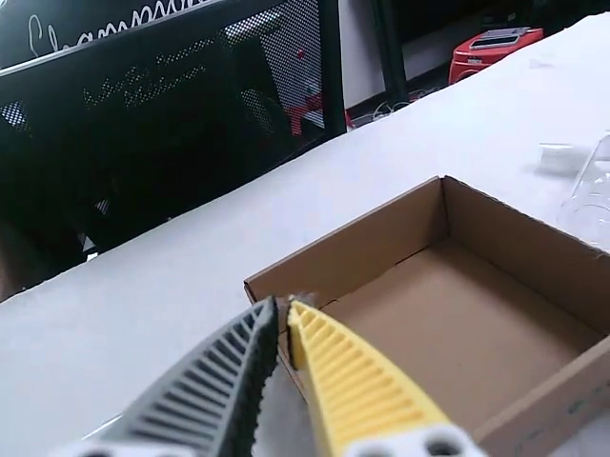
Which is the closer of the two, the spot at x=179, y=191 or the spot at x=434, y=71?
Answer: the spot at x=179, y=191
which of the spot at x=190, y=251 and the spot at x=69, y=102 does the camera see from farther away
Answer: the spot at x=69, y=102
Along the optical axis, what's the offset from the spot at x=588, y=166 to the spot at x=499, y=125 in cm?
Answer: 9.7 centimetres
